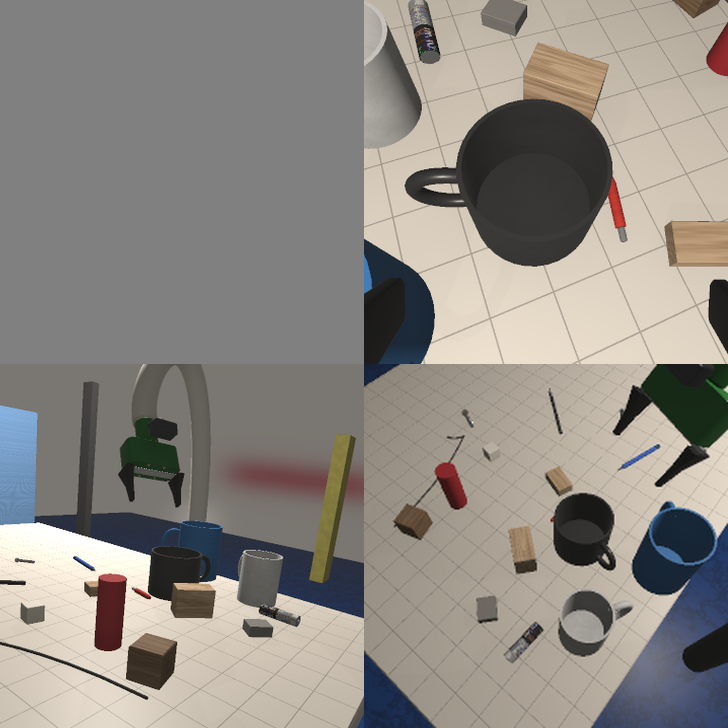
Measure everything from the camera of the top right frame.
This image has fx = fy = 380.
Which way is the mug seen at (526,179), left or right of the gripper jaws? left
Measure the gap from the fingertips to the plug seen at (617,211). around 0.171 m
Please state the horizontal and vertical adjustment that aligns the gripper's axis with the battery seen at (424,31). 0.119 m to the left, 0.123 m up
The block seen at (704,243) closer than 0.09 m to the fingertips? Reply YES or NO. NO
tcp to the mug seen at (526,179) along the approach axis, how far around 0.178 m
